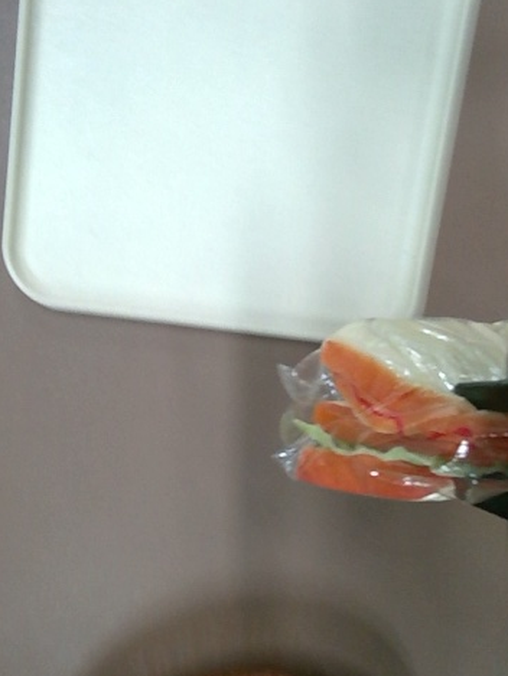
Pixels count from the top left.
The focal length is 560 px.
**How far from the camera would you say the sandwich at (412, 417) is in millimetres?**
145

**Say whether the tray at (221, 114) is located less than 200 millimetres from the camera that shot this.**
No.

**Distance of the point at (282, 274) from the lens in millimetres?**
368

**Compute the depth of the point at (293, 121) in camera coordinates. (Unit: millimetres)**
358

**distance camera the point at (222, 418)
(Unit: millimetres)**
376

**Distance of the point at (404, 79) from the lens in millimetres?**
367

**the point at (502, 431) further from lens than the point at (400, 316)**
No.

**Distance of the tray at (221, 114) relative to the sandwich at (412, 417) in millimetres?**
264

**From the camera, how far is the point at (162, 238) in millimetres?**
351

